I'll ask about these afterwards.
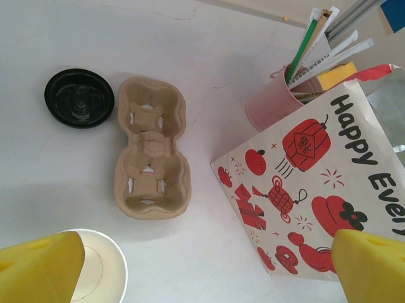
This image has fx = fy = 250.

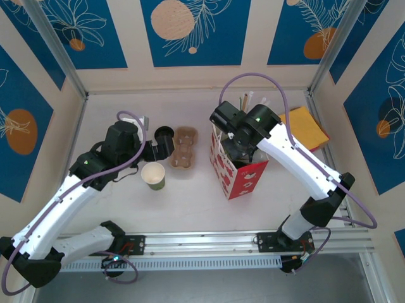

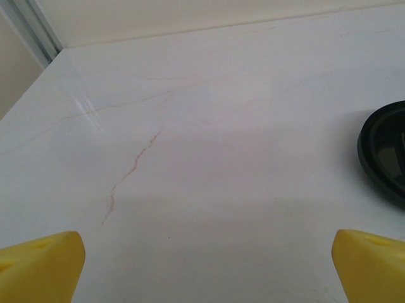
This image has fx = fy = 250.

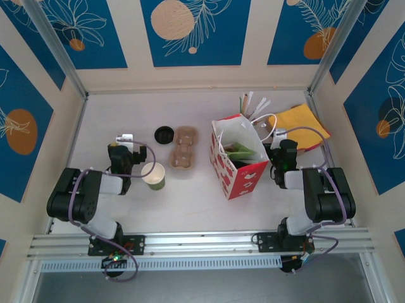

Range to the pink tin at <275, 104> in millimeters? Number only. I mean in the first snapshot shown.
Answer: 442
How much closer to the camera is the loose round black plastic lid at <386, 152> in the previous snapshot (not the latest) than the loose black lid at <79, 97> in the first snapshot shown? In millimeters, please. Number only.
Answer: 191
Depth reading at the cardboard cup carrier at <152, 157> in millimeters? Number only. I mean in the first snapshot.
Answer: 353
